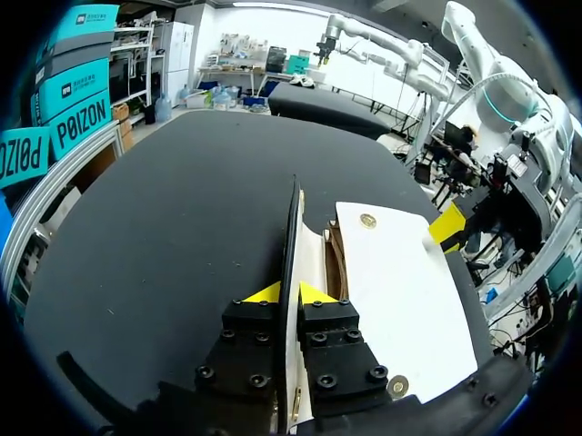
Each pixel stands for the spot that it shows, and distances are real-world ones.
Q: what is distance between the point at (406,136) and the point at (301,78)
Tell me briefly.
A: Approximately 13.7 feet.
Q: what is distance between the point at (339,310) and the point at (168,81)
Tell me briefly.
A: Approximately 14.4 feet.
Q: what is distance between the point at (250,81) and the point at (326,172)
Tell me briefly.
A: Approximately 15.2 feet.
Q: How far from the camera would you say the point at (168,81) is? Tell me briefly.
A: Somewhere near 8.3 feet.
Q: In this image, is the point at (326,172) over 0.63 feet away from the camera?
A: Yes
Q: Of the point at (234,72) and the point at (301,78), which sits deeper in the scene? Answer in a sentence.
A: The farther one is the point at (234,72).
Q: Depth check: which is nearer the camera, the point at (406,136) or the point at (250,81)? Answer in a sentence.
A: It's the point at (250,81).
